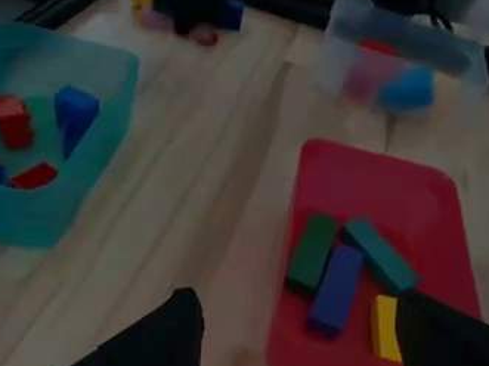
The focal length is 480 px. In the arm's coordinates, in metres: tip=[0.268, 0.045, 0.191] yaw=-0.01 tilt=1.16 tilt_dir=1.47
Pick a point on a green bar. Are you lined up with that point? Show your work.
Green bar: pixel (310, 253)
Where the gripper would land if it went straight down: below the picture
Gap right in the picture ~ 0.060 m
Gap up in the picture ~ 0.186 m
Picture right, in the arm's axes = (cos(yaw), sin(yaw)) = (cos(-0.01), sin(-0.01)) = (1.000, -0.010)
Picture up, in the arm's axes = (-sin(yaw), cos(yaw)) = (0.010, 1.000)
Move = gap right * picture right + gap up * picture up = 0.060 * (1.000, -0.010) + 0.186 * (0.010, 1.000) = (0.062, 0.185) m
Goal = tip + move = (0.268, 0.045) + (0.062, 0.185) = (0.330, 0.230) m
Length of the move = sqrt(0.062**2 + 0.185**2) = 0.195 m
Lined up (within 0.02 m)? 0.195 >= 0.02, so no
